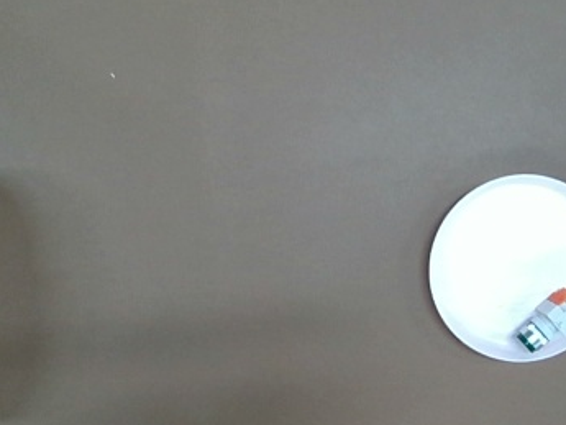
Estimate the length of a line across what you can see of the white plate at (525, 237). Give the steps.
Actual size ≈ 18.5 cm
Edge pixels: (523, 174), (523, 361)
Size in pixels = 361 - 174 = 187 px
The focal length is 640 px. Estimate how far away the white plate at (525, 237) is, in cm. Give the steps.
Distance from the camera = focal length * actual size / size in pixels = 640 * 18.5 / 187 = 63.3 cm
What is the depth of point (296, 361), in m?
0.650
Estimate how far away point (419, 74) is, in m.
0.617
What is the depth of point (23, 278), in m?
0.642
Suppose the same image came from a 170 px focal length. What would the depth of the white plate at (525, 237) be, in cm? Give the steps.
Distance from the camera = focal length * actual size / size in pixels = 170 * 18.5 / 187 = 16.8 cm
